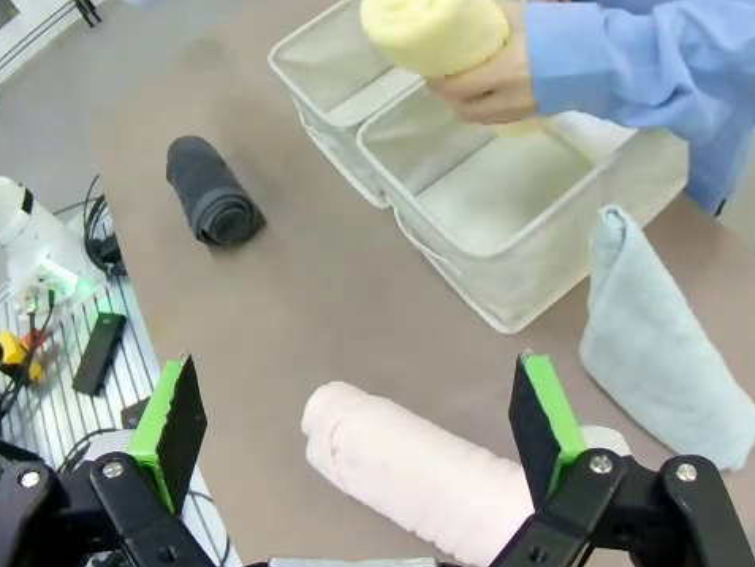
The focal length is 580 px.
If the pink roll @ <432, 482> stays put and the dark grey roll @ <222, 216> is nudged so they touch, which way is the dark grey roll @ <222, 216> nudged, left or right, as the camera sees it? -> Right.
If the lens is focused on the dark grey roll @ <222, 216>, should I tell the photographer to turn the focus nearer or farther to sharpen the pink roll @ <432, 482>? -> Nearer.
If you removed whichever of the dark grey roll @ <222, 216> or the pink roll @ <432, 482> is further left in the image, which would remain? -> The pink roll.
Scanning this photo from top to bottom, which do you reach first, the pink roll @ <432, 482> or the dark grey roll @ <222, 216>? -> The dark grey roll.
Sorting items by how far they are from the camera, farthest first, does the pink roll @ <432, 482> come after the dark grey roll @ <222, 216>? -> Yes.
